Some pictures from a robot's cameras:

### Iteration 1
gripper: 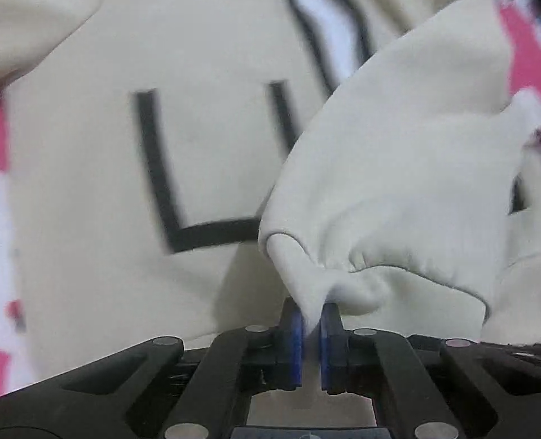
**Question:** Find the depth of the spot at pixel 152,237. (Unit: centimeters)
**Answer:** Approximately 25.6 centimetres.

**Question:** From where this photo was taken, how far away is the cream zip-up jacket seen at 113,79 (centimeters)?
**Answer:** It's about 26.7 centimetres away.

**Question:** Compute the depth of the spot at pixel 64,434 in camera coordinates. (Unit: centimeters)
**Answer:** 6.0 centimetres.


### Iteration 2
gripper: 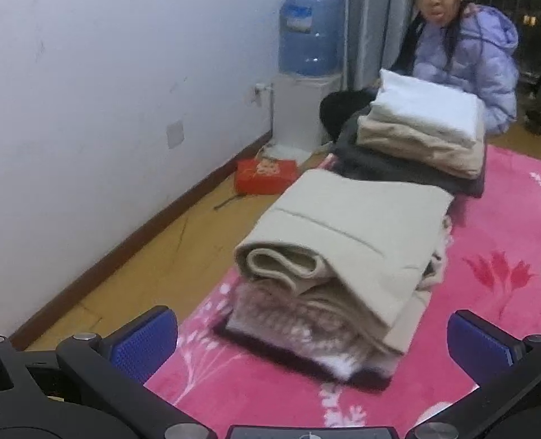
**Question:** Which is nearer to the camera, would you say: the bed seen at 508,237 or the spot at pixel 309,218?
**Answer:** The spot at pixel 309,218 is closer to the camera.

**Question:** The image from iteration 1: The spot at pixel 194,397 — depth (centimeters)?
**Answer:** That's 7.2 centimetres.

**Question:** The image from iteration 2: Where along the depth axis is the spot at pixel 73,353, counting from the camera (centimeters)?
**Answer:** The spot at pixel 73,353 sits about 8.7 centimetres away.

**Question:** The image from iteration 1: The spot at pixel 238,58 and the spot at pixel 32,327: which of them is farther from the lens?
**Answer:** I'd go with the spot at pixel 238,58.

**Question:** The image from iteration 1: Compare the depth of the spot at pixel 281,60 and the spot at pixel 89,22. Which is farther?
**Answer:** It would be the spot at pixel 281,60.

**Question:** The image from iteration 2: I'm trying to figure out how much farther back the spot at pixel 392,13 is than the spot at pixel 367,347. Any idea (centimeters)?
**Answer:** Close to 115.0 centimetres.

